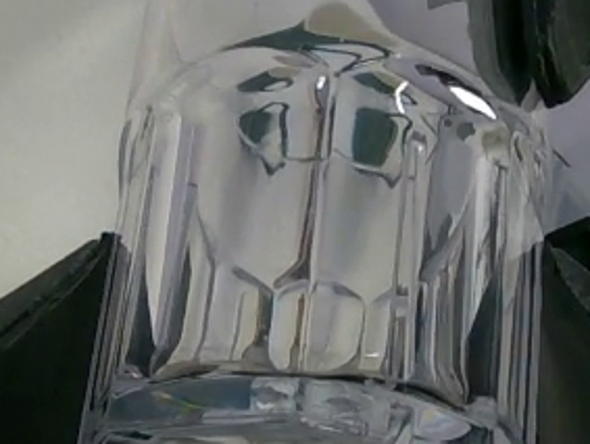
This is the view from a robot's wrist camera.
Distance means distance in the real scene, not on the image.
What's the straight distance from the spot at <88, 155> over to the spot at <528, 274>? 423 millimetres
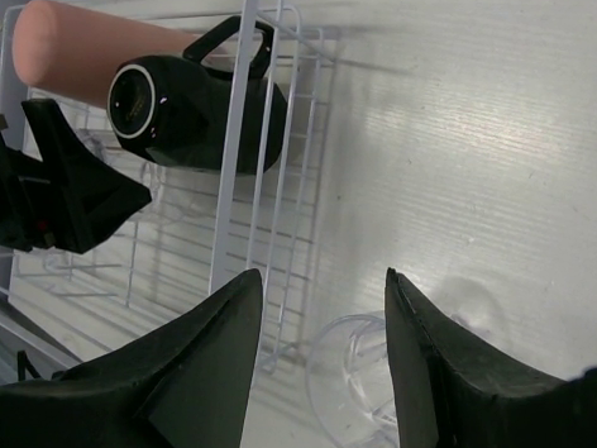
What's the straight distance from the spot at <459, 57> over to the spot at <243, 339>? 272 millimetres
